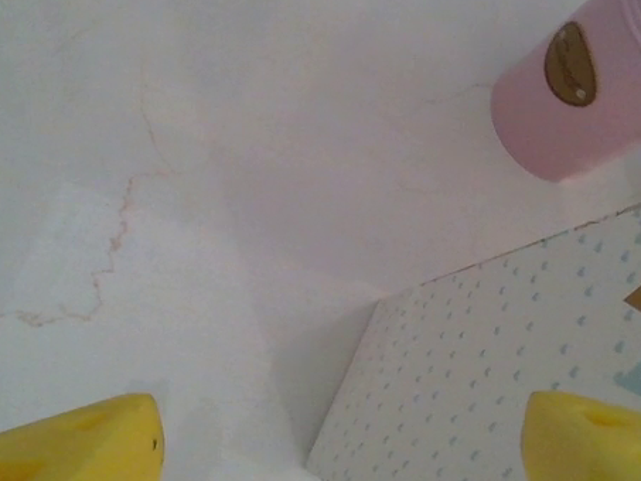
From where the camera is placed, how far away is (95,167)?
328 millimetres

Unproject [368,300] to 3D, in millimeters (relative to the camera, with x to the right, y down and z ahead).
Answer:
(31, 38, 357)

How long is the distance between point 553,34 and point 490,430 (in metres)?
0.298

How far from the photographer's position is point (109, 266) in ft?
1.039

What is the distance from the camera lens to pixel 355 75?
0.399 metres

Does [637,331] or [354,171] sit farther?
[354,171]

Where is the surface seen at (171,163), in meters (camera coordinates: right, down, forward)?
(-0.091, -0.048, 0.343)

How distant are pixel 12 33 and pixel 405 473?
0.330 meters

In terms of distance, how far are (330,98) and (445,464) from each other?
0.877ft

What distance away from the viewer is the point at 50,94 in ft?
1.088

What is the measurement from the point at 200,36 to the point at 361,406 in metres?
0.259

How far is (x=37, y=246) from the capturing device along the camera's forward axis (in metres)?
0.308

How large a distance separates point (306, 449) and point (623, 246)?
0.742 feet

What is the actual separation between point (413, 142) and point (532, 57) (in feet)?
0.339

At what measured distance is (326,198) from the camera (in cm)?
36.7

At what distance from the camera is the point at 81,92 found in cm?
33.7

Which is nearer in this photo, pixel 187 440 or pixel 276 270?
pixel 187 440

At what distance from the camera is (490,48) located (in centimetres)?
44.6

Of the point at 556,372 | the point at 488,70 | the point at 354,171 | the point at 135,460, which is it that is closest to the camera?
the point at 135,460

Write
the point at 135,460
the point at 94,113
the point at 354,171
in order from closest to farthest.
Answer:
the point at 135,460
the point at 94,113
the point at 354,171

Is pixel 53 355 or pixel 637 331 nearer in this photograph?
pixel 637 331

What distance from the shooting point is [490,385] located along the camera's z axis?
0.184 m

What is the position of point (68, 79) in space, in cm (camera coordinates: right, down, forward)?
(-15.4, -9.8, 33.7)
